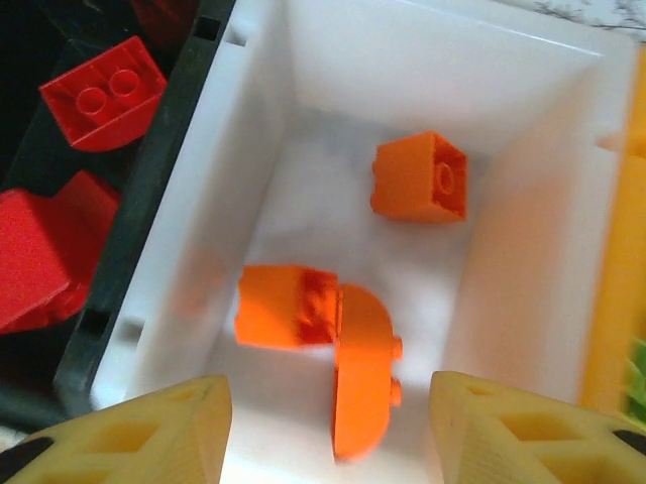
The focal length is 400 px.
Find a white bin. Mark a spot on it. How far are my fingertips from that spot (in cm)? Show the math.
Where the fingertips would meet: at (330, 391), depth: about 9.3 cm
White bin: at (317, 81), depth: about 17.0 cm
Ahead = object depth - fingertip depth = 17.0 - 9.3 = 7.7 cm
Right of the fingertips: about -0.5 cm
Down from the fingertips: about -10.5 cm
Distance = sqrt(ahead^2 + right^2 + down^2) = sqrt(7.7^2 + (-0.5)^2 + (-10.5)^2) = 13.0 cm
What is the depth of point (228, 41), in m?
0.115
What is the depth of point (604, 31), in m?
0.116
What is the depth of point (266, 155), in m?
0.165
